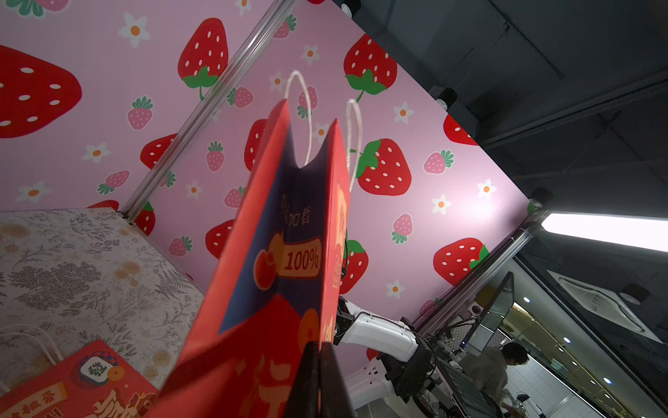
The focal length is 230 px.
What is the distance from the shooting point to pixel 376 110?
0.701m

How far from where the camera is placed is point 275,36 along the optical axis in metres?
0.721

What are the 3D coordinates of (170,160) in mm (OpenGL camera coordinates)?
(-517, 176, -775)

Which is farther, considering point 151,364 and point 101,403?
point 151,364

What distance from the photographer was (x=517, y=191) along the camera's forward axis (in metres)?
0.683

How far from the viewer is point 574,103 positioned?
163.7 centimetres

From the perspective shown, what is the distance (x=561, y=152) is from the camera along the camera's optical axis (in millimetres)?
1958

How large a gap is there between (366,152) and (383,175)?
0.083 metres

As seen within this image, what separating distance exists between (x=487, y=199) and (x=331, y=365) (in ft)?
2.583

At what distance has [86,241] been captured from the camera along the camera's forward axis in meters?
0.597

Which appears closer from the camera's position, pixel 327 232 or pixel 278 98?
pixel 327 232

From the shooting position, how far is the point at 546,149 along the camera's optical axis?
2054mm

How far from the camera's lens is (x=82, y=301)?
49.0 centimetres

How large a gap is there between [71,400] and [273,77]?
813mm

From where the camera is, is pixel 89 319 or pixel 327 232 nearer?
pixel 327 232

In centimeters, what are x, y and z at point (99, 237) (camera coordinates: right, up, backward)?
(-61.2, -5.2, -63.0)

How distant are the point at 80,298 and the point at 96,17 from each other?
20.08 inches
